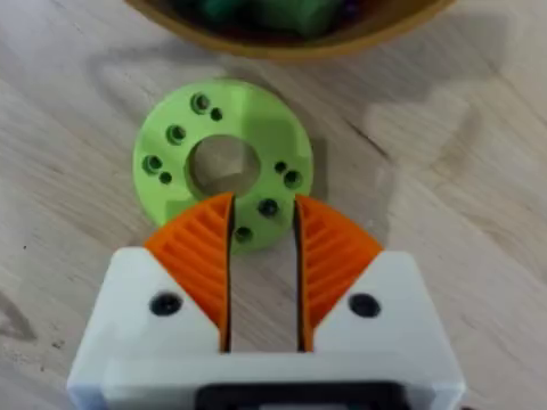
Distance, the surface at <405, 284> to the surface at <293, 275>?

Around 12.4 centimeters.

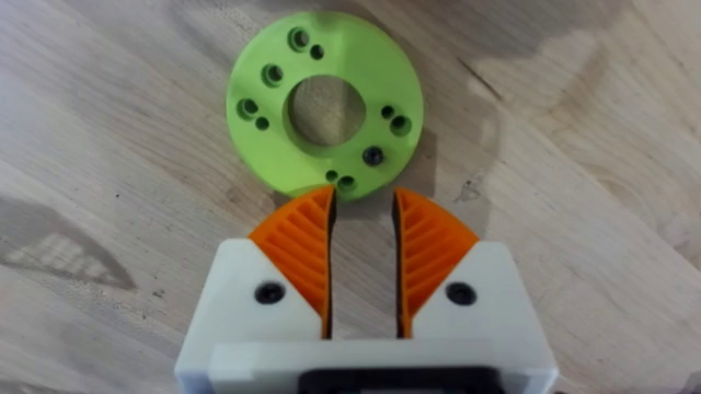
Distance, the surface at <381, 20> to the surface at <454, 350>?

Around 14.6 centimeters.

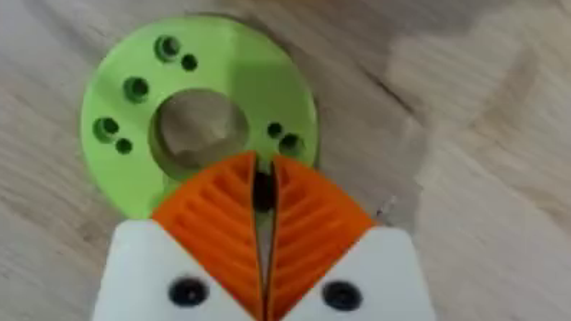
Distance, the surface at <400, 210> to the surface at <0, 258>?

Around 17.6 centimeters.

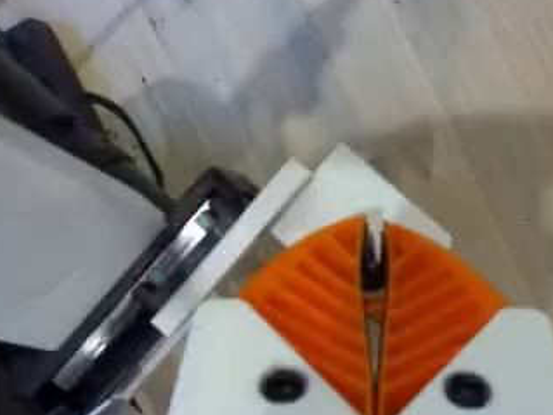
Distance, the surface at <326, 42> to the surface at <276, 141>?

Around 6.7 centimeters.

